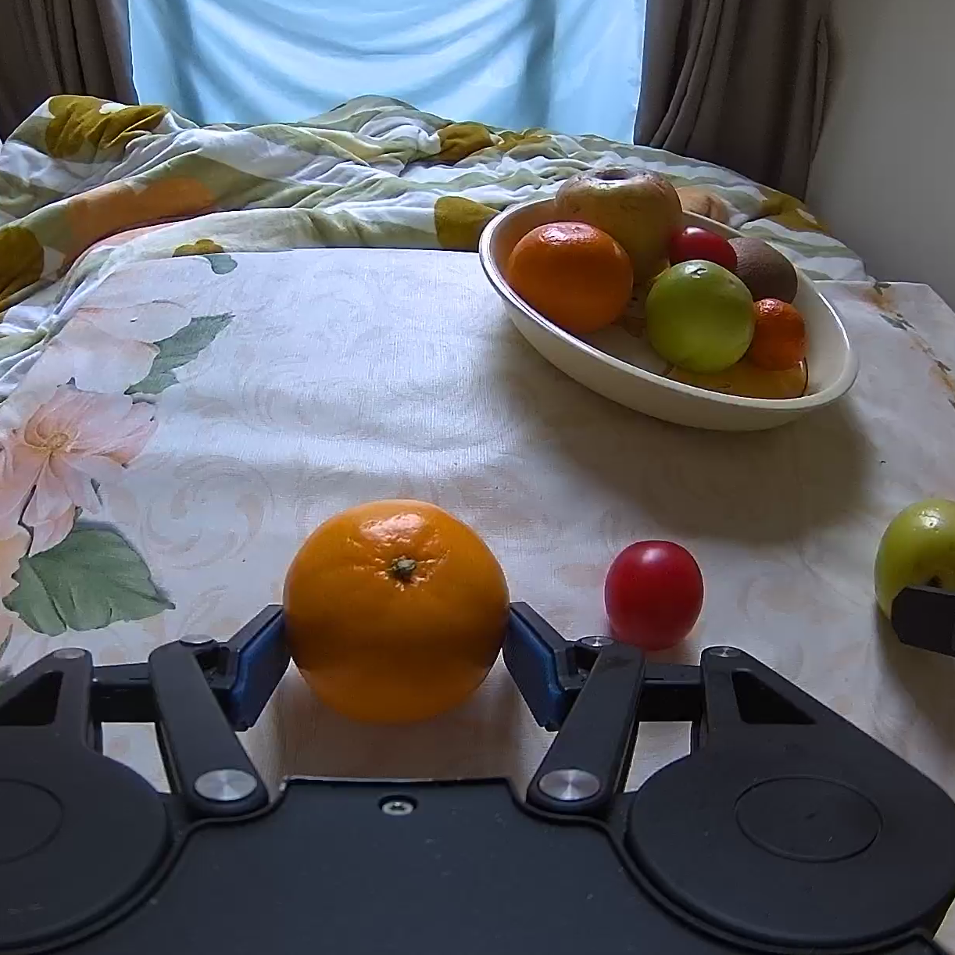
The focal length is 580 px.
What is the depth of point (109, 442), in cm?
22.6
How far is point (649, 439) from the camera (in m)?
0.220
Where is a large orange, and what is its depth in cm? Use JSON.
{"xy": [396, 610], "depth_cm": 12.1}
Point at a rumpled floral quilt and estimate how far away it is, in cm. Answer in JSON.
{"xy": [86, 197], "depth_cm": 71.2}
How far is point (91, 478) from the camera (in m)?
0.212
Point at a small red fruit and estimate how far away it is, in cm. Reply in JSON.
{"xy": [654, 595], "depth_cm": 15.1}
